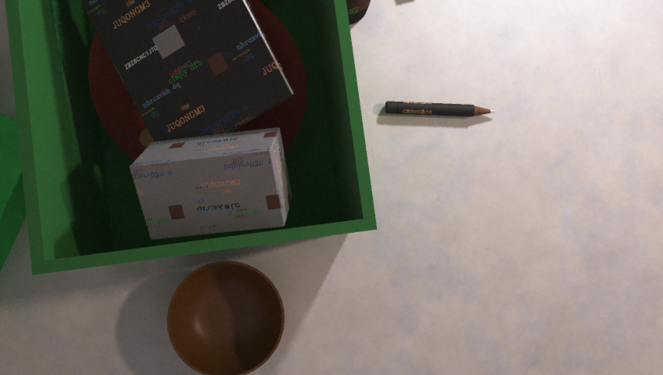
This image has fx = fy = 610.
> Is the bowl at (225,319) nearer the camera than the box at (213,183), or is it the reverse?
The box
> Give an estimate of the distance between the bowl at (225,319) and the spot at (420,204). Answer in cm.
Roughly 28.1 cm
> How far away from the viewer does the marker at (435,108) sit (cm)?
Roughly 77.3 cm
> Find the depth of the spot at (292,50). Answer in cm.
Roughly 63.7 cm
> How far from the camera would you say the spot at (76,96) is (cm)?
Roughly 67.1 cm
